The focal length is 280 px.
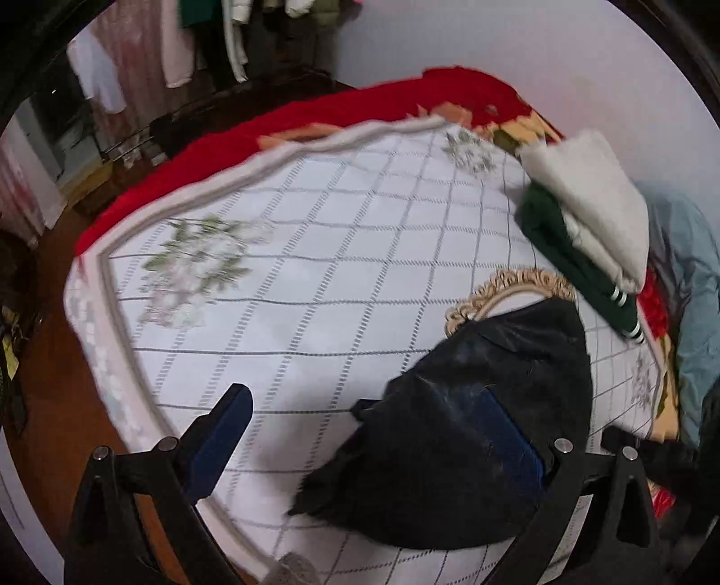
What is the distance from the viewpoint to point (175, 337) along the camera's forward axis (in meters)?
0.240

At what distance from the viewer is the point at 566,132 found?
0.703 m

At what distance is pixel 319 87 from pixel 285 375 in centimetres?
176.9

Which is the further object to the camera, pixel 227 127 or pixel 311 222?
pixel 227 127

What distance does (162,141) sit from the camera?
93.6 centimetres

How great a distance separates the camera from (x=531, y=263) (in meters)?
0.378

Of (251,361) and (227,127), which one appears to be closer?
(251,361)

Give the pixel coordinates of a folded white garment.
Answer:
[594, 212]

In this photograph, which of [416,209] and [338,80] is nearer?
[416,209]

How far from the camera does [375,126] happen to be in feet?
1.407

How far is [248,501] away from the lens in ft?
0.624

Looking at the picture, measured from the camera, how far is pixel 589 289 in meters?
0.353

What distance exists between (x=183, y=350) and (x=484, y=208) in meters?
0.475

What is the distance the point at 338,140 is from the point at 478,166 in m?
0.275

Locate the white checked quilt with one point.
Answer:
(315, 270)

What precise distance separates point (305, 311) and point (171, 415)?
184 mm

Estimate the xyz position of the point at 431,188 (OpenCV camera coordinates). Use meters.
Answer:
(0.111, -0.183, 0.398)

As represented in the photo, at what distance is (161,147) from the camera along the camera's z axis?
3.015 ft

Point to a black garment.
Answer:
[518,360]

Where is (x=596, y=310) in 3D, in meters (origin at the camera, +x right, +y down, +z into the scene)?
(0.429, 0.013, 0.361)

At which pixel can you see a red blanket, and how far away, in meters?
(270, 122), 0.401 meters
